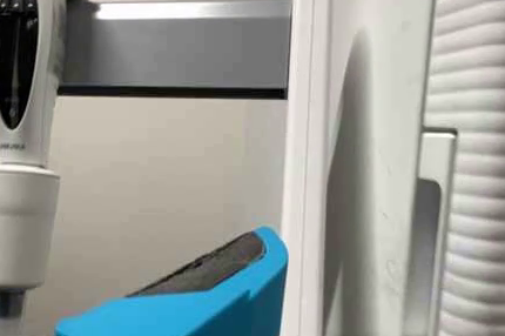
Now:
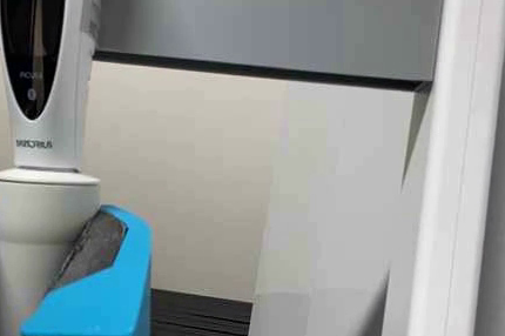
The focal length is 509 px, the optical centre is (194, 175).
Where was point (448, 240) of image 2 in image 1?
[301, 192]
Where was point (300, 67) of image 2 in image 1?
[200, 85]
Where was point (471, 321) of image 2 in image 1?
[321, 247]
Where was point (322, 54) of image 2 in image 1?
[214, 75]
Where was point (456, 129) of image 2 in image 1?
[302, 117]
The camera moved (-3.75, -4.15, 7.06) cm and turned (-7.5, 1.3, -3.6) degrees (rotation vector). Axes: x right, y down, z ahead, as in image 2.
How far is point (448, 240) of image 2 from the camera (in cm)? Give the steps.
Same point in image 1: (301, 192)
Lens distortion: small
Corrected for the turn = (301, 192) rotated by (7.5, -1.3, 3.6) degrees = (290, 132)
Disparity in x = 290 - 448 = -158 px
Pixels from centre = 290 - 194 = 96 px
Depth = (focal length * move right - pixels from centre * move ahead) / disparity = (509 * (-3.75) - 96 * 7.06) / (-158) = (-1908.75 - 677.76) / (-158) = -2586.51 / (-158) = 16.4 cm
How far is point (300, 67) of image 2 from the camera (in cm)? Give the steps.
Same point in image 1: (200, 85)
Lens distortion: small
Corrected for the turn = (200, 85) rotated by (7.5, -1.3, 3.6) degrees = (196, 15)
Disparity in x = 196 - 300 = -104 px
Pixels from centre = 196 - 194 = 2 px
Depth = (focal length * move right - pixels from centre * move ahead) / disparity = (509 * (-3.75) - 2 * 7.06) / (-104) = (-1908.75 - 14.12) / (-104) = -1922.87 / (-104) = 18.5 cm
